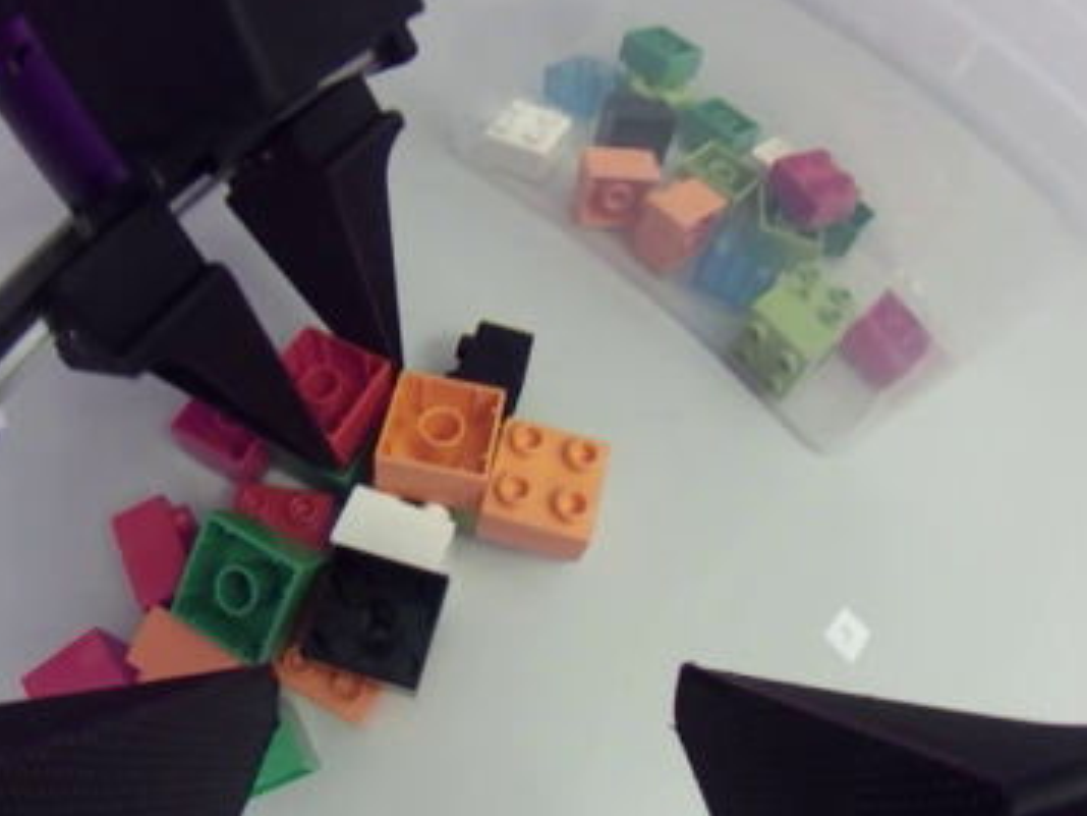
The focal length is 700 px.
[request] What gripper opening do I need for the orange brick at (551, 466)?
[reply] 29mm
